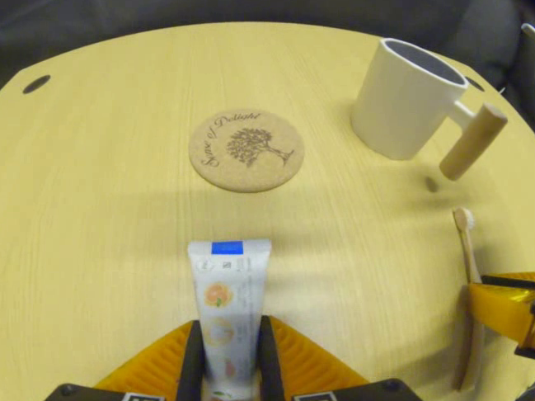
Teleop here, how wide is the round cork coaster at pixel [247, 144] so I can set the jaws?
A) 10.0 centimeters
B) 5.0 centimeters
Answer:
A
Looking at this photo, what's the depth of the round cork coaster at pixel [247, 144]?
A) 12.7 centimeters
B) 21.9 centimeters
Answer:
B
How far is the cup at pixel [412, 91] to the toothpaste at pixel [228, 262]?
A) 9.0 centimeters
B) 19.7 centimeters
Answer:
B
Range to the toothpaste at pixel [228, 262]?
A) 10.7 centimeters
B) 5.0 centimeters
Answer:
A
